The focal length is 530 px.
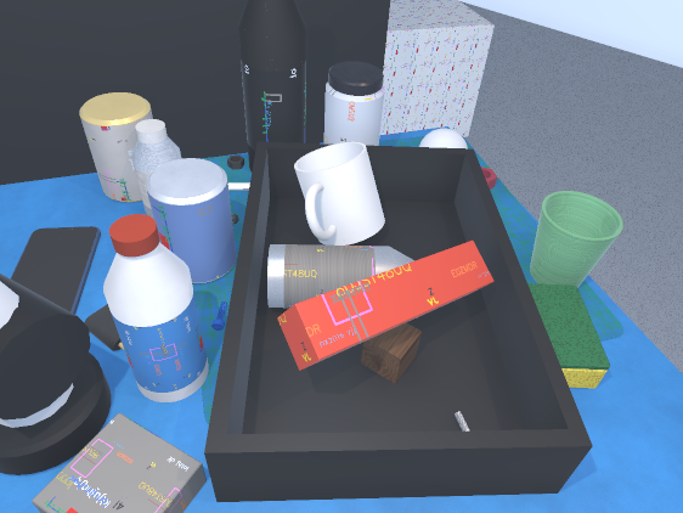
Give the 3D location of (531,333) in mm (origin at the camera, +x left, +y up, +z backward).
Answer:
(-157, -63, -431)

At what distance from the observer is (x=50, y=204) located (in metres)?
0.636

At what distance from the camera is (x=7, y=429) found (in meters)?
0.394

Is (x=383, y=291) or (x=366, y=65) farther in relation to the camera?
(x=366, y=65)

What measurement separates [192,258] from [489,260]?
298 millimetres

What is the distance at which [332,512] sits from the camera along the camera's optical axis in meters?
0.395

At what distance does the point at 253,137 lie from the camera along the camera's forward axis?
0.660m

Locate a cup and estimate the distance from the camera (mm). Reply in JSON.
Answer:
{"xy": [566, 248], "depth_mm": 519}

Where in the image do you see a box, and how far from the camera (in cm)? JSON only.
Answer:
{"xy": [380, 303], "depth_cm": 42.1}

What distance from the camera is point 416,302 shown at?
17.23 inches

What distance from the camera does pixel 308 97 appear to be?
3.395 feet

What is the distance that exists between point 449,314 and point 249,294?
20.3cm

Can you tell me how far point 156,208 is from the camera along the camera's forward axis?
1.617 feet

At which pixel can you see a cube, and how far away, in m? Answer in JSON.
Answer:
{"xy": [391, 351], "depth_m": 0.452}

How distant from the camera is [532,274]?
22.88 inches

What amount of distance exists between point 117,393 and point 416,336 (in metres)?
0.260

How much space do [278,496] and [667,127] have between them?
2.402 m

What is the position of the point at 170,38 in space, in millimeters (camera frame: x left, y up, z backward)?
(283, 364, -880)

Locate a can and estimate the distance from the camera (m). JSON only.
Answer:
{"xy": [195, 215], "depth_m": 0.490}
